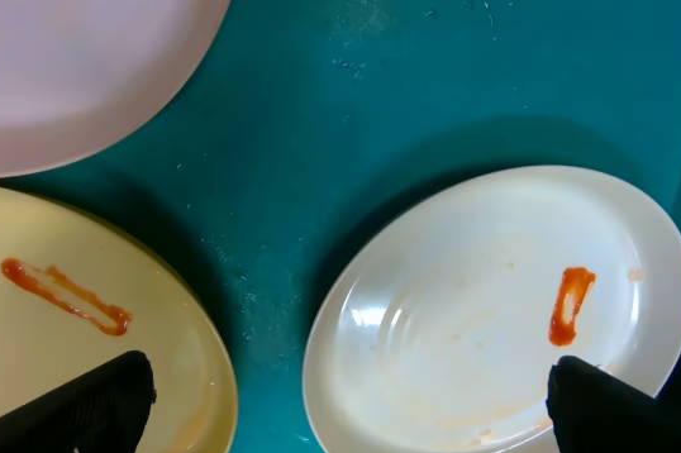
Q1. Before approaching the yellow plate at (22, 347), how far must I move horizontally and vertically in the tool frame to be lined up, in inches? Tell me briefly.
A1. Go 5.4in to the left and 1.9in down.

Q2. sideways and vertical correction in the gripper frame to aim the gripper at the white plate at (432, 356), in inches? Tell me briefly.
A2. Move 1.6in to the right and 2.9in down.

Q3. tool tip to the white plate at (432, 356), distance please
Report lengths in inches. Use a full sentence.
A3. Measured from the fingertips, the white plate at (432, 356) is 4.7in away.

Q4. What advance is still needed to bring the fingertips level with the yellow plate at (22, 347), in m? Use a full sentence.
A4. Projected onto the approach axis, the distance from the fingertips to the yellow plate at (22, 347) comes to 0.060m.

